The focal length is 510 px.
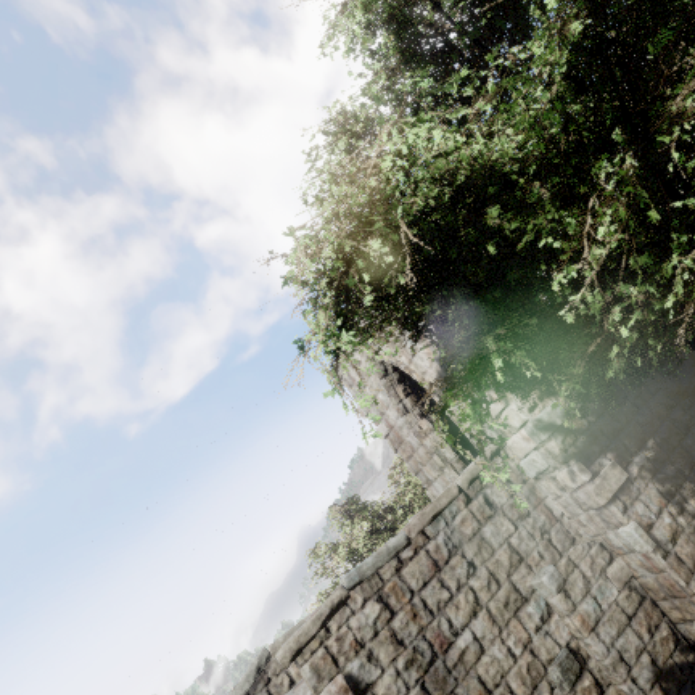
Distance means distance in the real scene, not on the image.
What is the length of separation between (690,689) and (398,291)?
7764 mm

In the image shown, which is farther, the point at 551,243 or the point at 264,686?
the point at 264,686

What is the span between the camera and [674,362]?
947cm

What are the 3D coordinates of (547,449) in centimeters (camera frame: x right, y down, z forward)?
(346, 171, 860)

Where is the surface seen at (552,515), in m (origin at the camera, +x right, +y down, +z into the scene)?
(3.73, 2.96, 9.16)

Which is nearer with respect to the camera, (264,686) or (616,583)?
(616,583)

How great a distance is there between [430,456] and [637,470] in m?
5.17

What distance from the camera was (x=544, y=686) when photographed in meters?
7.98

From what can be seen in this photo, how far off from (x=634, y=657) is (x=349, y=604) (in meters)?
4.42

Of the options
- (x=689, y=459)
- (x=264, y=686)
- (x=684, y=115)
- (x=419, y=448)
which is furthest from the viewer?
(x=419, y=448)

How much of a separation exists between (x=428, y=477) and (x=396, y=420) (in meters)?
1.67

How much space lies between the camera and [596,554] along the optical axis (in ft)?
27.9

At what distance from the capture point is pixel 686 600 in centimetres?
767

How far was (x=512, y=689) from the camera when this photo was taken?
312 inches

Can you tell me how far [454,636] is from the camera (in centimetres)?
818

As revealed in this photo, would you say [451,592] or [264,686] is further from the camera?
[264,686]

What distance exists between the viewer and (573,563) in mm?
8421

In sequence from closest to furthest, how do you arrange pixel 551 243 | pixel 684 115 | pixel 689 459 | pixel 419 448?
pixel 684 115
pixel 551 243
pixel 689 459
pixel 419 448

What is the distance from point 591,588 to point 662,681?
1.52 metres

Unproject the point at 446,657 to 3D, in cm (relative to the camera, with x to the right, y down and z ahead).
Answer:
(155, 452, 804)

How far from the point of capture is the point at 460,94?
6336 mm

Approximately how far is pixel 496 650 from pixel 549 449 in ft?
10.1

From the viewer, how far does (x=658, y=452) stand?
8533mm
